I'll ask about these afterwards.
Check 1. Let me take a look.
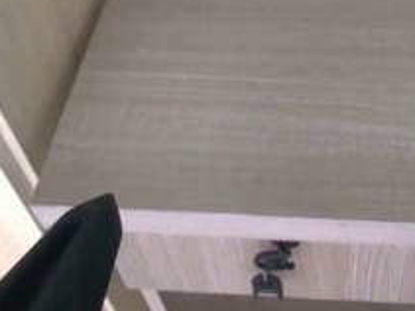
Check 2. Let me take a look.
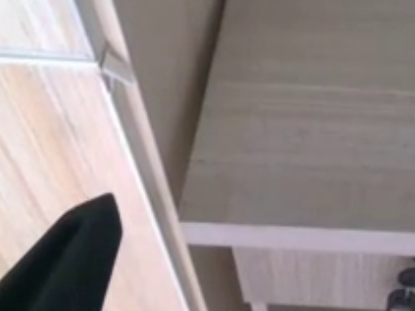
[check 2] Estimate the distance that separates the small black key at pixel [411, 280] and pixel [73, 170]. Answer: Approximately 25.8 centimetres.
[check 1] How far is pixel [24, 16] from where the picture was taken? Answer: Depth: 51.7 centimetres.
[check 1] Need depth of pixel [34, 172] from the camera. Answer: Its depth is about 53.5 centimetres.
